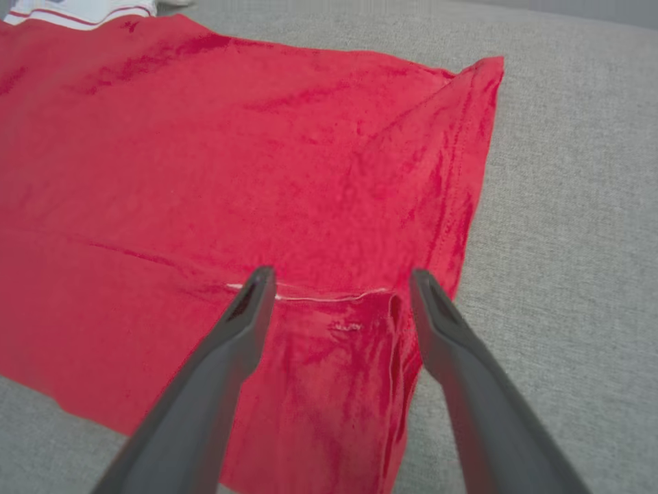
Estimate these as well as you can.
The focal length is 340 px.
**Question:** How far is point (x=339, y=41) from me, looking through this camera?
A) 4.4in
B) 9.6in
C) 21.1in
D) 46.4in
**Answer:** B) 9.6in

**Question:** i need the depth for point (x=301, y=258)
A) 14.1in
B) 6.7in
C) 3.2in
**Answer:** B) 6.7in

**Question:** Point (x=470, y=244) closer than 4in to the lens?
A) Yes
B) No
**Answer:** B) No

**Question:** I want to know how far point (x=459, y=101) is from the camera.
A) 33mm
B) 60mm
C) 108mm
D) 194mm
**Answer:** D) 194mm

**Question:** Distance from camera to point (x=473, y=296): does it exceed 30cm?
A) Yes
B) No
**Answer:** B) No

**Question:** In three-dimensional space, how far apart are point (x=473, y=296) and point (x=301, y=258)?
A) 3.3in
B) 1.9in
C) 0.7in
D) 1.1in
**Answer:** A) 3.3in

